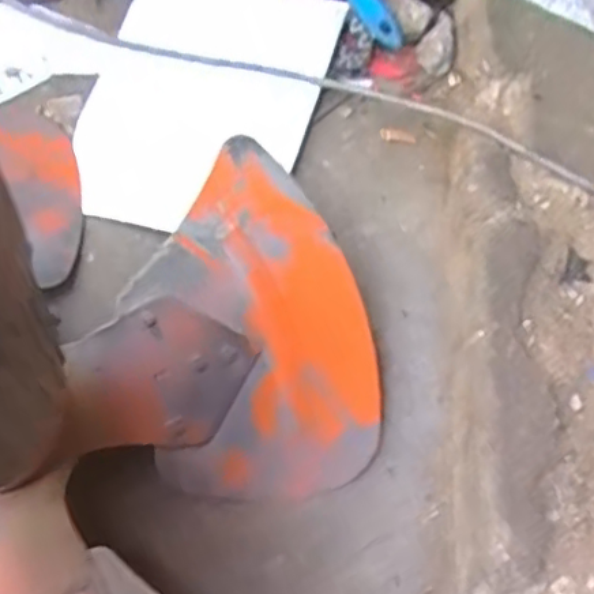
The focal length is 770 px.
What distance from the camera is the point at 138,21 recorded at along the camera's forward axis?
751 mm

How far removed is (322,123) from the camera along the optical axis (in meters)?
0.708

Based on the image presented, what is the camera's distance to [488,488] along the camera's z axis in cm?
54.1

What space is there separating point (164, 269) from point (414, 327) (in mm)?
218

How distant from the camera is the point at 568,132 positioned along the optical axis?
2.128 feet

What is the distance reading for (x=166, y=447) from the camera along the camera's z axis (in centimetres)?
57.1

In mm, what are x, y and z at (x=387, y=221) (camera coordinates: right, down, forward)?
(75, -63, 688)

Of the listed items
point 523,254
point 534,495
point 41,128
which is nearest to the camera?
point 534,495

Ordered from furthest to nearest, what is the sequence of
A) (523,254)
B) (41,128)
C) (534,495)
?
(41,128), (523,254), (534,495)

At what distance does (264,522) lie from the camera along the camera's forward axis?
0.579m

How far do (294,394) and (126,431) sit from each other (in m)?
0.132

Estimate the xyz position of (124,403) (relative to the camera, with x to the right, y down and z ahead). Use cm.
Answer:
(-13.0, 8.1, 55.9)

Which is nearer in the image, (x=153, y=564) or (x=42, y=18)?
(x=153, y=564)

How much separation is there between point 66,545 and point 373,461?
0.247 m

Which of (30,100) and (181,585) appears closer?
(181,585)

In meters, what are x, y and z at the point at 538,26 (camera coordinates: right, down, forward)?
(0.192, -0.217, 0.680)

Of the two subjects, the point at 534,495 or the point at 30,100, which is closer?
the point at 534,495

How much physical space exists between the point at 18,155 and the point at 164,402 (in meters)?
0.266

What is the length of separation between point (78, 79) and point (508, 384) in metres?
0.467

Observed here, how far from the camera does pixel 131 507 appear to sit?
555 millimetres

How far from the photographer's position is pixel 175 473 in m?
0.572

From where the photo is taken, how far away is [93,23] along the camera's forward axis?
0.754 metres

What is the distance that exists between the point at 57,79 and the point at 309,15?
0.779 feet
